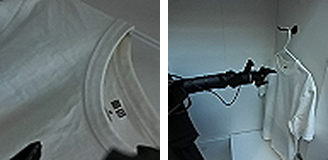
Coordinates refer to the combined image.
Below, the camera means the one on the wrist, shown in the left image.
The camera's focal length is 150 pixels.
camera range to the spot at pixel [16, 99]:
22.1 centimetres
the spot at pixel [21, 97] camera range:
22.3 centimetres
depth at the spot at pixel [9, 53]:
23.1 centimetres
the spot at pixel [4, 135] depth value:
21.6 centimetres
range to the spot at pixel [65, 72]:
23.0 centimetres
